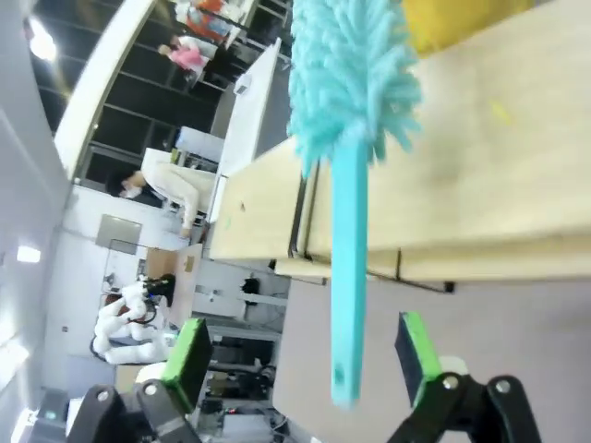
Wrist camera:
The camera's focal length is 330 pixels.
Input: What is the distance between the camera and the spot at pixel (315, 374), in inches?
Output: 33.9 in
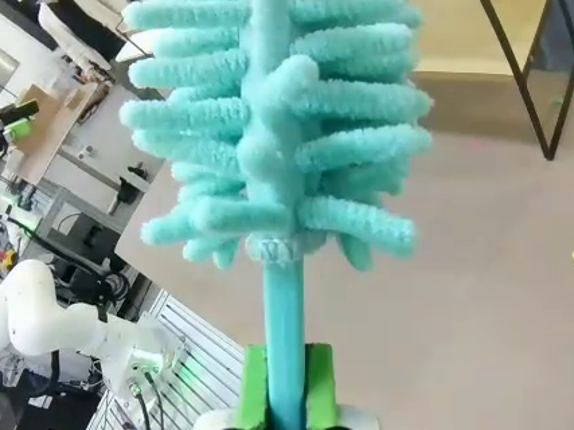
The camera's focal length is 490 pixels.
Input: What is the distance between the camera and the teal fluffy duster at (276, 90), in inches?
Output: 3.6 in
